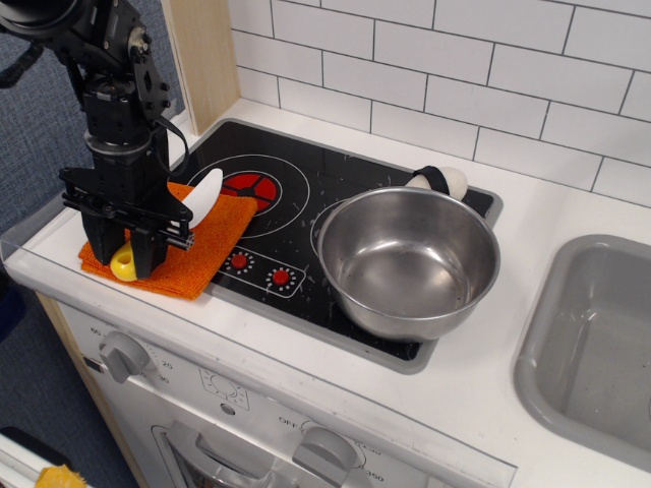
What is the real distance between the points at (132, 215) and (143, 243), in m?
0.025
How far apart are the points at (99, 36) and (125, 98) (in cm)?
5.0
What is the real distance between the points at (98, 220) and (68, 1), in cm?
19.0
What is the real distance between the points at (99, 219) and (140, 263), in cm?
4.2
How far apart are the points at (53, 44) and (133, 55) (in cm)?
4.2
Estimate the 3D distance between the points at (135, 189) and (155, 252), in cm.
4.8
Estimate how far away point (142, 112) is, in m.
0.373
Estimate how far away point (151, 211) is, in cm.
40.8
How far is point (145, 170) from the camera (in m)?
0.410
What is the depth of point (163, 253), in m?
0.456
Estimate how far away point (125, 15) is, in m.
0.329
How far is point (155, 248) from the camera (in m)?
0.426
